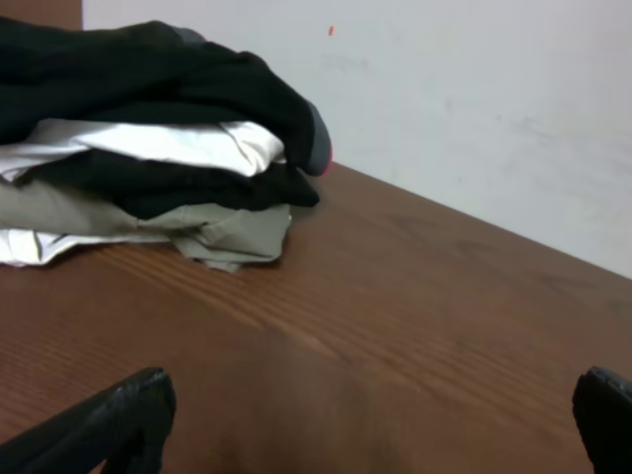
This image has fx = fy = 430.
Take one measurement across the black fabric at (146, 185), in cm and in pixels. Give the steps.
Physical size ≈ 23.5 cm
Edge pixels: (32, 177), (318, 199)
Apparent size = √((318 − 32)² + (199 − 177)²) = 287 px
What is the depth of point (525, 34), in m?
0.512
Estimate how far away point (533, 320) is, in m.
0.452
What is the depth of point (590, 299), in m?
0.532
